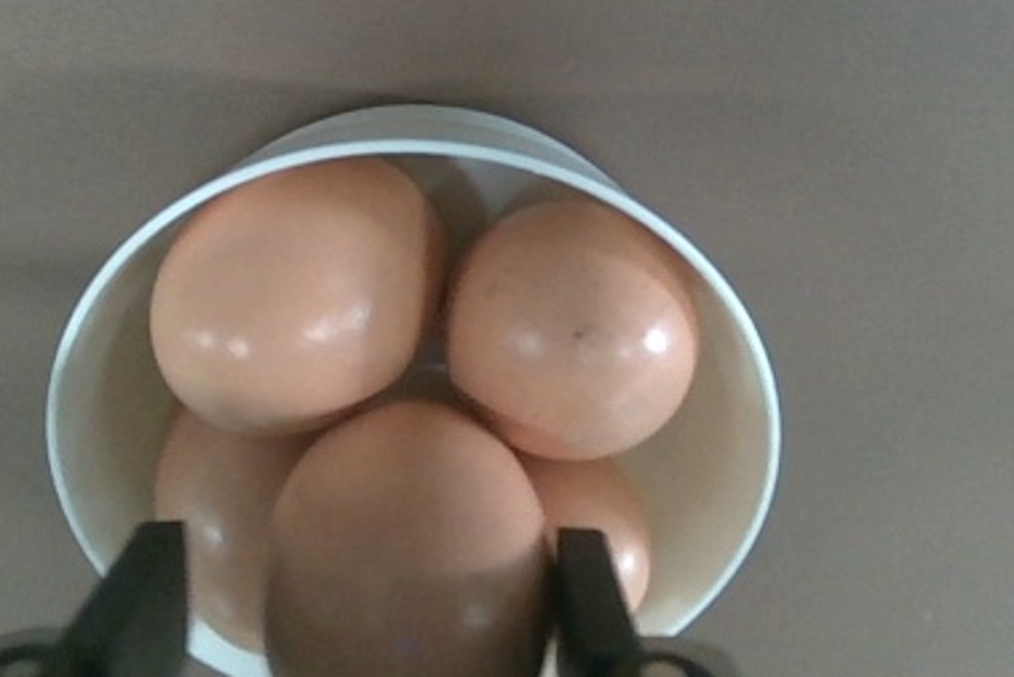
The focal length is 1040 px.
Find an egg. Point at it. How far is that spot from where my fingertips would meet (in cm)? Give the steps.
Where the fingertips would meet: at (374, 581), depth ≈ 16.4 cm
Egg: at (408, 587), depth ≈ 13.5 cm
Forward = object depth - fingertip depth = 13.5 - 16.4 = -2.9 cm
Right of the fingertips ≈ 0.6 cm
Down from the fingertips ≈ -1.0 cm
Straight-line distance = √(forward² + right² + down²) = √((-2.9)² + 0.6² + (-1.0)²) = 3.1 cm
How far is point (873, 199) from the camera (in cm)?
19.6
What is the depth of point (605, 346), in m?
0.153
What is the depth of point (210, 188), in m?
0.146
